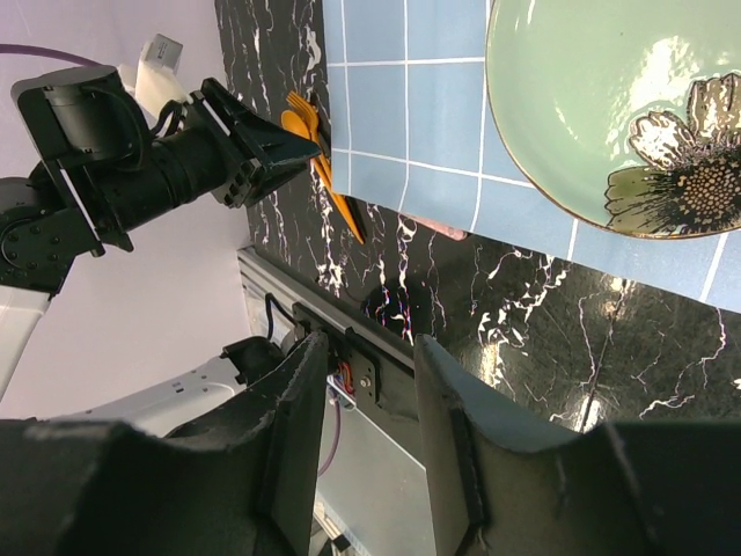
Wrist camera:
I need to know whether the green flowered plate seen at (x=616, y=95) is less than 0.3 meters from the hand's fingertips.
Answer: yep
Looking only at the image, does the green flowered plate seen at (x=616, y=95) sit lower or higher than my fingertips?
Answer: higher
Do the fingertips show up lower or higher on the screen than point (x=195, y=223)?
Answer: lower
